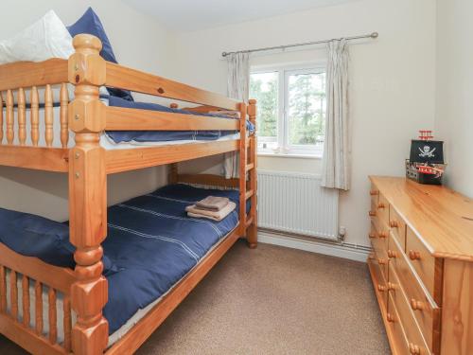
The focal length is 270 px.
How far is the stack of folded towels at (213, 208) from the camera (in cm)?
212.3
